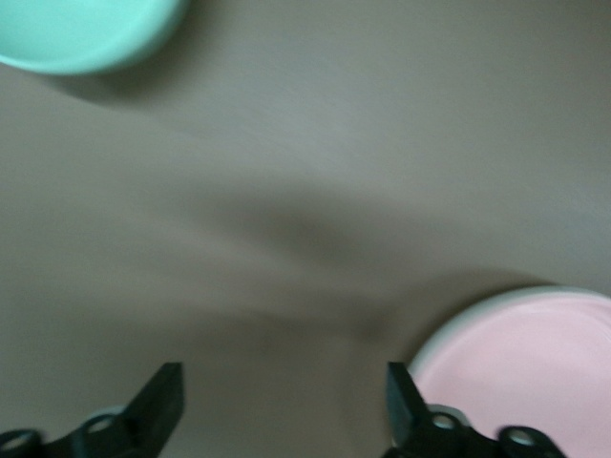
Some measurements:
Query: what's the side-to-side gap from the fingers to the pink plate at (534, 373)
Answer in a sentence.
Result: Compared with the fingertips, the pink plate at (534, 373) sits off to the side by 0.171m right.
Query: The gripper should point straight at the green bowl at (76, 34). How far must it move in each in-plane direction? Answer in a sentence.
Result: The lateral and vertical move bringing the gripper in line with the green bowl at (76, 34) is 0.122m left and 0.171m up.
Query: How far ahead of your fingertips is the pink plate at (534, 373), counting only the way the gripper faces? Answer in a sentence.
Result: The forward distance from the fingertips along the gripper's pointing direction to the pink plate at (534, 373) is 0.093m.
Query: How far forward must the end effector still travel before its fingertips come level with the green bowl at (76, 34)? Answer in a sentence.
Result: Along the tool axis, the green bowl at (76, 34) sits beyond the tool tip by 0.060m.
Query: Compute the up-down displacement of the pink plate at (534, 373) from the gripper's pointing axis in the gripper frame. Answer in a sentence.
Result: The gripper-frame vertical offset from the gripper line to the pink plate at (534, 373) comes out to 0.046m down.
